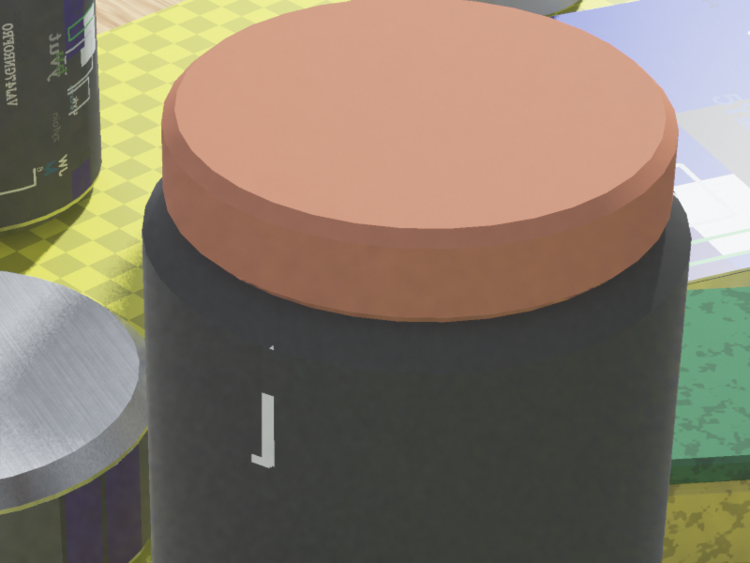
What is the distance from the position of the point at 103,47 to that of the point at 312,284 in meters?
0.363

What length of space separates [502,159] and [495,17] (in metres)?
0.046

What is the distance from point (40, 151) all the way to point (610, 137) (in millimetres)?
265

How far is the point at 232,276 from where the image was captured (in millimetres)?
384

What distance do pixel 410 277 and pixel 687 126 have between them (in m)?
0.312

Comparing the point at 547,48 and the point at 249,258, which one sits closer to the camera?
the point at 249,258

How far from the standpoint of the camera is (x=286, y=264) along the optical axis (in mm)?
373

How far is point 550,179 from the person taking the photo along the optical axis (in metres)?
0.379

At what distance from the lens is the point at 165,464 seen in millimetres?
410

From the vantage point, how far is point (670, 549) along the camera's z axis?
1.743 ft

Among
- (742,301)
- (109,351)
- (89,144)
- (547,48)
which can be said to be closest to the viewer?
(547,48)

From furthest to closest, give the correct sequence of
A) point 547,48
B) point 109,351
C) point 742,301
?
1. point 742,301
2. point 109,351
3. point 547,48

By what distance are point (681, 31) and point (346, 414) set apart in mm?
357

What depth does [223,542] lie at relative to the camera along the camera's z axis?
40.2 cm

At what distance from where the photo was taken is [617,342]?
15.09 inches

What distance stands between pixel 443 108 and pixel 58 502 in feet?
0.468

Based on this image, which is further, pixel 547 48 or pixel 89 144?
pixel 89 144

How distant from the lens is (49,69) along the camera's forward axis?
0.622 metres

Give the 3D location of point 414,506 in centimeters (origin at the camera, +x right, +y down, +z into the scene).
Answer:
(0.6, 3.2, 38.5)

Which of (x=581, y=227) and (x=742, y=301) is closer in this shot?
(x=581, y=227)

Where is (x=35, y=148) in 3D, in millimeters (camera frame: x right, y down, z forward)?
(-79, -31, 628)

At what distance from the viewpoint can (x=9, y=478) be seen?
0.499 m

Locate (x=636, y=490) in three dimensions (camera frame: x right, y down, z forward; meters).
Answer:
(0.039, 0.031, 0.404)
